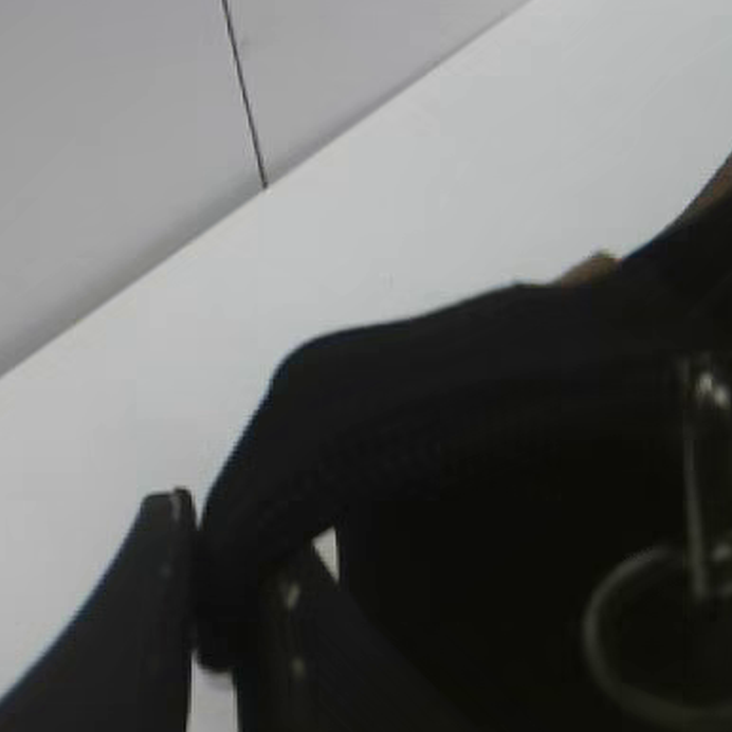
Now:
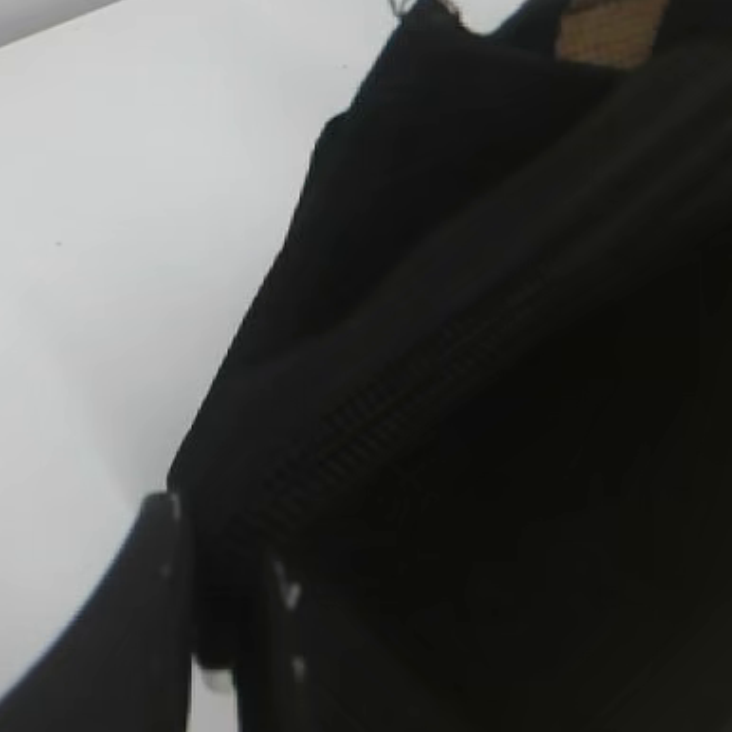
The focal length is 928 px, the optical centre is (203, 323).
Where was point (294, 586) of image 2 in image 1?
on the gripper
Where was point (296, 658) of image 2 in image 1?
on the gripper
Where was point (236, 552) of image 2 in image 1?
on the gripper
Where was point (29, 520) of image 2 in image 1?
out of view
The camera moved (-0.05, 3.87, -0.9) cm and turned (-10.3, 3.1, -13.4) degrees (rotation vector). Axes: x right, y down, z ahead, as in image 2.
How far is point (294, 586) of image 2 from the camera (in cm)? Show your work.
Match in image 1: it moves with the camera, so can't triangulate
Depth by eye ≈ 9.3 cm
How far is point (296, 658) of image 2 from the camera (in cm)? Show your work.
Match in image 1: it moves with the camera, so can't triangulate
Depth by eye ≈ 8.0 cm
